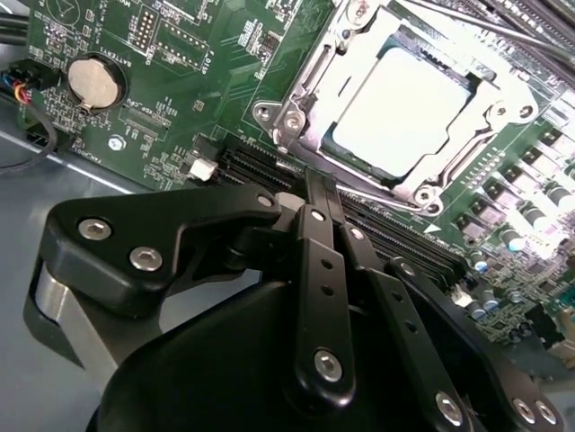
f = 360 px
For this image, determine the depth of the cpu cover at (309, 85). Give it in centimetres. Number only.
14.0

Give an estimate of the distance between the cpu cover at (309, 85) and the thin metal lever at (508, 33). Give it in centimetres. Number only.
7.5

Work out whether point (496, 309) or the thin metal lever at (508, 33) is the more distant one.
point (496, 309)

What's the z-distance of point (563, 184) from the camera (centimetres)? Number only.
16.4

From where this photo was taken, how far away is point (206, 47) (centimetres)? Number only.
13.9

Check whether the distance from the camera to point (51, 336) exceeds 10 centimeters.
No.

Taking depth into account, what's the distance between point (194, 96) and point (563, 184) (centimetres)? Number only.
17.2

